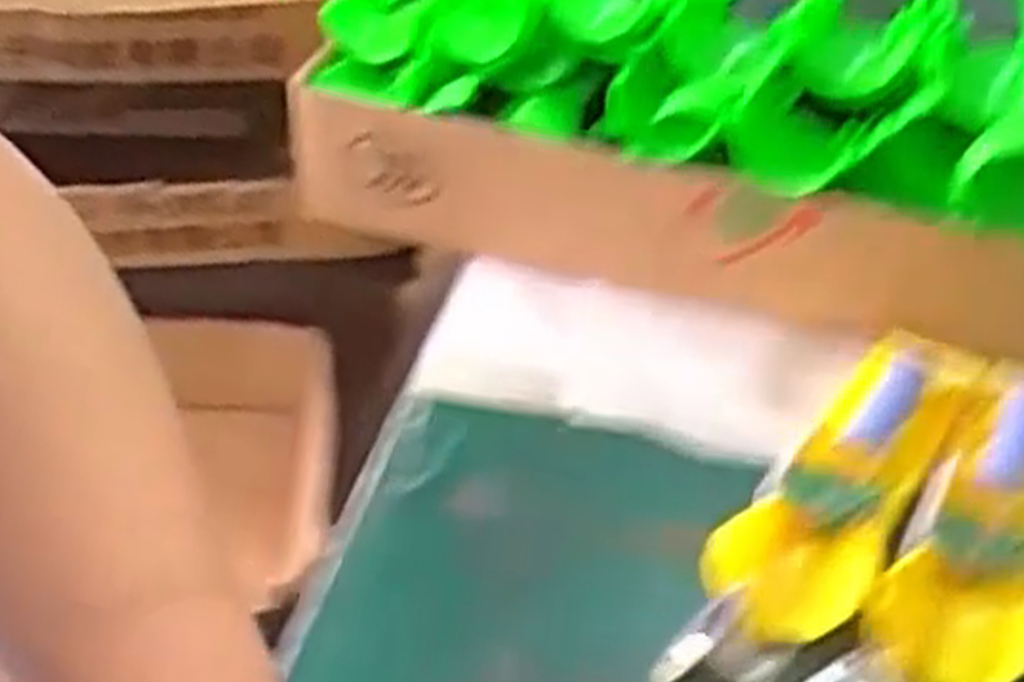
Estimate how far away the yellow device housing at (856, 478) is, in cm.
51.4
